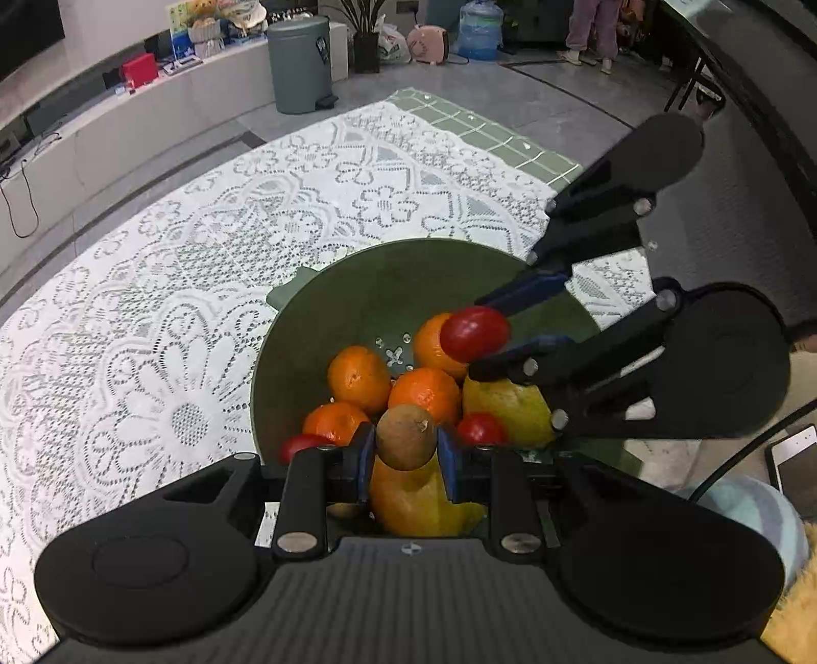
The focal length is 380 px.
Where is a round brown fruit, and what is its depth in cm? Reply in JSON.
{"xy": [407, 434], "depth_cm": 14.6}
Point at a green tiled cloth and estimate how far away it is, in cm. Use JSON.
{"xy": [554, 169], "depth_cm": 44.0}
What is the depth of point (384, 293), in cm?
25.1
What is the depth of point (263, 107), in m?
1.37
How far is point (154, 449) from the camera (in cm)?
22.9
